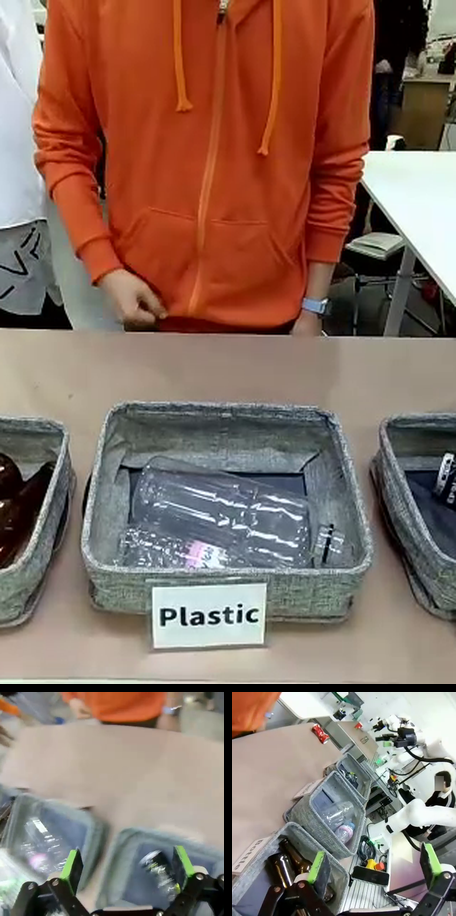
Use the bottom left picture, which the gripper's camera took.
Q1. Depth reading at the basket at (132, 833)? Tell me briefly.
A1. Its depth is about 40.0 centimeters.

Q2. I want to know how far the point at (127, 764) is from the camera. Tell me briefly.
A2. Close to 50.1 centimeters.

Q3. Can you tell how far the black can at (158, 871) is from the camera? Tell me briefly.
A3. About 34.7 centimeters.

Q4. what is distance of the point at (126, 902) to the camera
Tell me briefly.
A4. The depth is 38.6 centimeters.

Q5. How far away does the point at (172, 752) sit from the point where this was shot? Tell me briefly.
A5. Close to 45.7 centimeters.

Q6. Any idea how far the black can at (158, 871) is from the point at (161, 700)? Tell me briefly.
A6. roughly 50.4 centimeters

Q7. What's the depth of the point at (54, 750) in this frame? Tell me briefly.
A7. It's 65.0 centimeters away.

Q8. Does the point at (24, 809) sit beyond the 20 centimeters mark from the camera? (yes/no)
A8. Yes.

